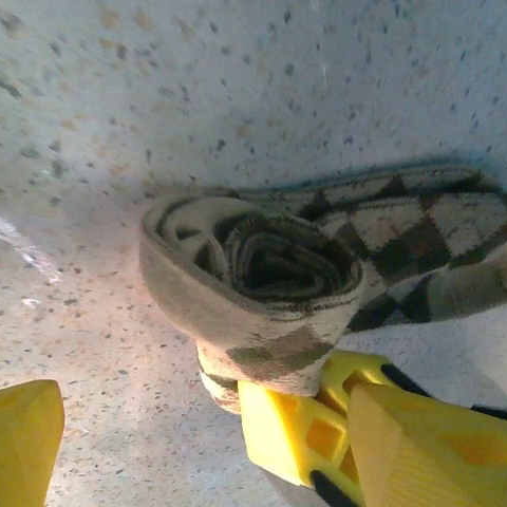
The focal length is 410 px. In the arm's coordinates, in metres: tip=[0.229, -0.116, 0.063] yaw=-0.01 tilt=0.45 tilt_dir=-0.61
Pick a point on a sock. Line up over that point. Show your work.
Sock: pixel (254, 277)
Spot straight below the gripper: (174, 332)
Offset right in the image ≈ 0.027 m
Offset up in the image ≈ 0.003 m
Image right, in the arm's axes = (cos(yaw), sin(yaw)) = (cos(-0.01), sin(-0.01)) = (1.000, -0.010)
Image up, in the arm's axes = (-sin(yaw), cos(yaw)) = (0.010, 1.000)
Move = offset right × image right + offset up × image up = 0.027 × (1.000, -0.010) + 0.003 × (0.010, 1.000) = (0.027, 0.003) m
Goal = tip + move = (0.229, -0.116) + (0.027, 0.003) = (0.256, -0.113) m
Distance to move = √(0.027² + 0.003²) = 0.027 m
Lined up before the move (within 0.02 m)? 0.027 ≥ 0.02, so no
